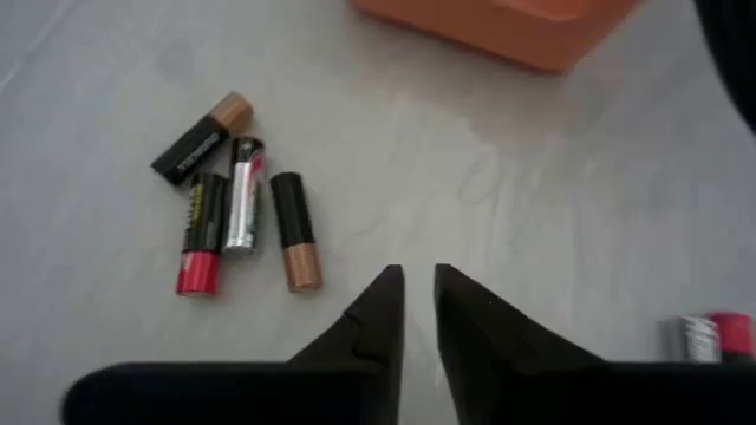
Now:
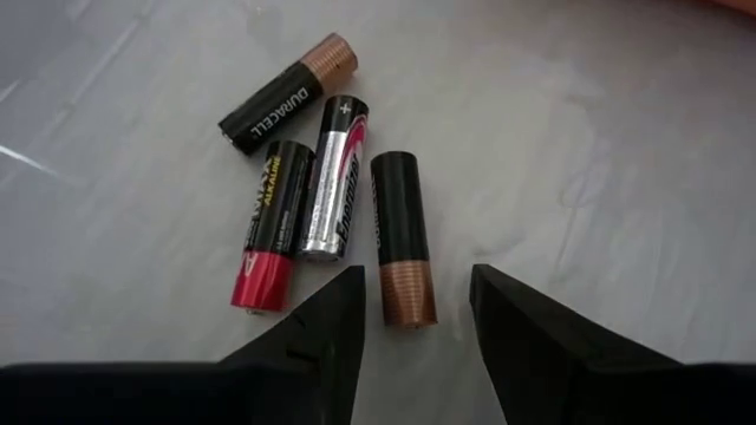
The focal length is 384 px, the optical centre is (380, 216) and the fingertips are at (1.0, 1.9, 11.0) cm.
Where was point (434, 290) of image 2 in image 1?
[320, 261]
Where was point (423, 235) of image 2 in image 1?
[310, 227]
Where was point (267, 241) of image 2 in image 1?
[199, 244]
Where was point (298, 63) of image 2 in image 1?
[207, 116]
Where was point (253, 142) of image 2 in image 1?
[179, 175]
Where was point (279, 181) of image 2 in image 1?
[203, 201]
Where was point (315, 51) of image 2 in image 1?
[220, 106]
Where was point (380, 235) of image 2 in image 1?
[281, 230]
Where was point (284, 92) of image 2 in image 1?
[199, 138]
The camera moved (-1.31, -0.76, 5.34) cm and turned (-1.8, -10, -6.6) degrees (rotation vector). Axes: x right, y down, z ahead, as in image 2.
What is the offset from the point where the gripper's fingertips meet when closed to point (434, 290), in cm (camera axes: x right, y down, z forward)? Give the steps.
In image 1: (320, 261)
Lens distortion: small
Corrected for the turn = (320, 261) rotated by (1.8, 10, 6.6) degrees = (383, 245)
Disparity in x = 383 - 434 = -51 px
Pixels from centre = 383 - 380 = 3 px
Depth = (focal length * move right - pixels from centre * move ahead) / disparity = (384 * (-1.31) - 3 * 5.34) / (-51) = (-503.04 - 16.02) / (-51) = -519.06 / (-51) = 10.2 cm
Right of the camera = (x - centre x) * depth / focal length = (434 - 380) * 10.2 / 384 = 1.4 cm
Down from the camera = (y - centre y) * depth / focal length = (290 - 216) * 10.2 / 384 = 2.0 cm
Offset = (right, down, depth) - fingertips = (1.4, 2.0, 10.2) - (1.0, 1.9, 11.0) = (0.4, 0.1, -0.8) cm
Is that point where the fingertips would close? yes
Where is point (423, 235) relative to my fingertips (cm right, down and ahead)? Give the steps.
In image 1: (310, 227)
Lens distortion: small
Corrected for the turn = (310, 227) rotated by (1.8, 10, 6.6) degrees = (378, 211)
Disparity in x = 378 - 423 = -45 px
Pixels from centre = 378 - 380 = -2 px
Depth = (focal length * move right - pixels from centre * move ahead) / disparity = (384 * (-1.31) - (-2) * 5.34) / (-45) = (-503.04 - (-10.68)) / (-45) = -492.36 / (-45) = 10.9 cm
Right of the camera = (x - centre x) * depth / focal length = (423 - 380) * 10.9 / 384 = 1.2 cm
Down from the camera = (y - centre y) * depth / focal length = (235 - 216) * 10.9 / 384 = 0.5 cm
Offset = (right, down, depth) - fingertips = (1.2, 0.5, 10.9) - (1.0, 1.9, 11.0) = (0.2, -1.4, -0.1) cm
Is that point where the fingertips would close? maybe
